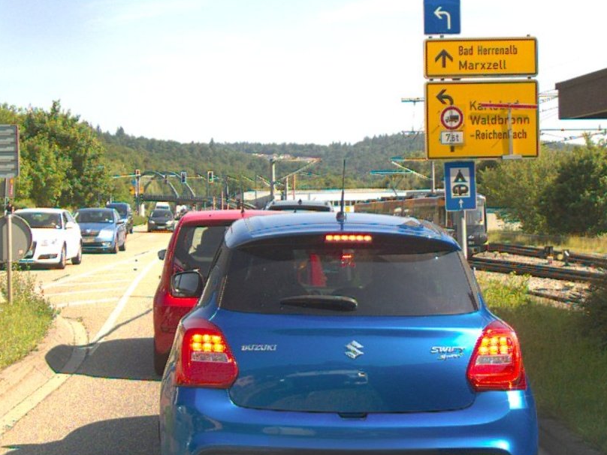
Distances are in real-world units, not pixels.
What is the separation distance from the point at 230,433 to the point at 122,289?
1725cm

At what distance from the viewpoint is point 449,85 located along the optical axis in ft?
63.6

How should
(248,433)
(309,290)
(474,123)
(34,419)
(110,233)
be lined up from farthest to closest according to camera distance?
(110,233), (474,123), (34,419), (309,290), (248,433)

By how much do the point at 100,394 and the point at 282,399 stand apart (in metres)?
4.99

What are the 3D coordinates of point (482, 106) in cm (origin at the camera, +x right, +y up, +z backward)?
(283, 184, -1936)

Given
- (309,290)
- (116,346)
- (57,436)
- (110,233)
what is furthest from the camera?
(110,233)

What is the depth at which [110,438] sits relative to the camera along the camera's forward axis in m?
8.10

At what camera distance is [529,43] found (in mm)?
19396

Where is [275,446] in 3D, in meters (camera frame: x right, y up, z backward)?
(-0.12, -0.88, -5.17)

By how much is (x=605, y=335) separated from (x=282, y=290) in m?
6.15

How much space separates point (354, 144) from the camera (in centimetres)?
1940

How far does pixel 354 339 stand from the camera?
5276 millimetres

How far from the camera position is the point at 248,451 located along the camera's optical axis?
5263 millimetres

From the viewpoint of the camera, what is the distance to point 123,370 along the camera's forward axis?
37.4 ft

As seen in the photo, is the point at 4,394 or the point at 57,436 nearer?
the point at 57,436

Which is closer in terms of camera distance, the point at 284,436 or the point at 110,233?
the point at 284,436

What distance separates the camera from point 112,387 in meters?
10.3

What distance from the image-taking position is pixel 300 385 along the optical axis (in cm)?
523

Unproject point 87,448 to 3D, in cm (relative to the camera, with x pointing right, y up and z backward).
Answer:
(-136, -133, -763)

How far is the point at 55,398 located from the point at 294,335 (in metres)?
4.75

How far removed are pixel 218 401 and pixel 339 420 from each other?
532 millimetres

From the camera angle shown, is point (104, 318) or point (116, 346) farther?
point (104, 318)

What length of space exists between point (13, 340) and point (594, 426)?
241 inches
